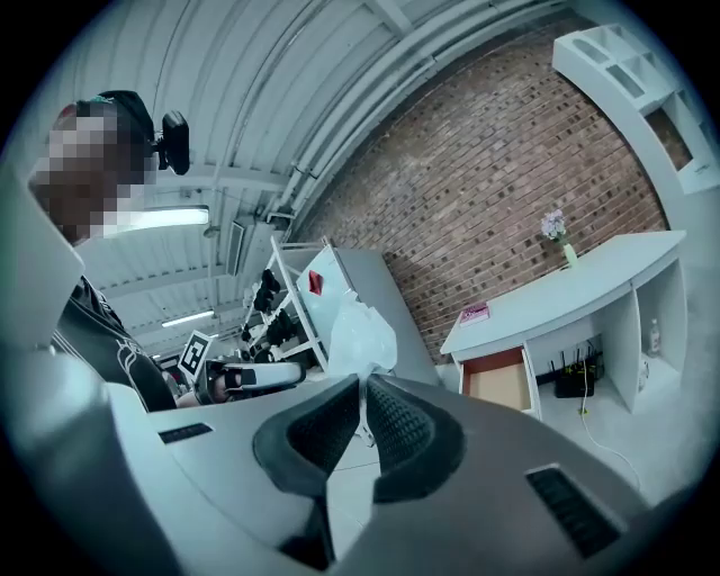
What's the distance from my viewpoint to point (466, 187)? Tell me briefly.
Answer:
About 102.0 cm.
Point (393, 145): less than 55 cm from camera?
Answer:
no
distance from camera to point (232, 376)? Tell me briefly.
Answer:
16.9 cm or so.
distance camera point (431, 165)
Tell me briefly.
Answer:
Roughly 113.6 cm.
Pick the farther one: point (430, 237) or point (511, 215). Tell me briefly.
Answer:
Point (430, 237) sits farther back.
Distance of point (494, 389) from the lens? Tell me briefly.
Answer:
Approximately 59.6 cm.
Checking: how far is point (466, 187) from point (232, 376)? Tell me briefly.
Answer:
Around 152.8 cm, point to point.
